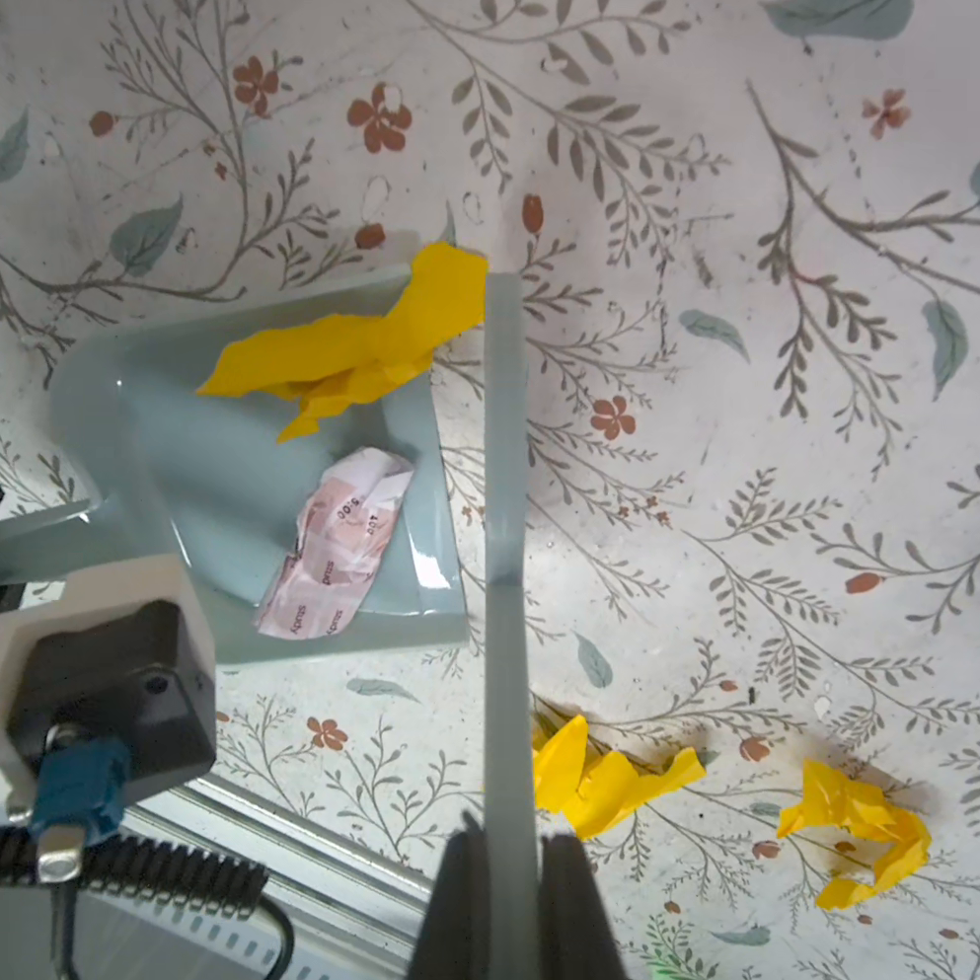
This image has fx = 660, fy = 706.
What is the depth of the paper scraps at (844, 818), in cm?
25.9
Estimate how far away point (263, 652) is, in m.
0.271
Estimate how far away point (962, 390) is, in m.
0.195
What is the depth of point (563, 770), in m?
0.262
